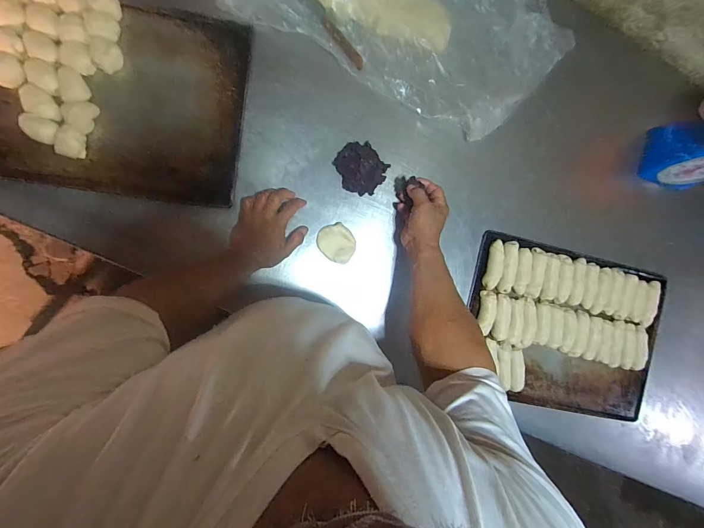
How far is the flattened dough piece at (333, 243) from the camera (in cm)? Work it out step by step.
Endpoints: (339, 222), (339, 264)
Actual size ~ 7.9 cm
Apparent size = 264 - 222 = 42 px
Focal length ~ 340 px
Distance = focal length * actual size / apparent size = 340 * 7.9 / 42 = 64.0 cm
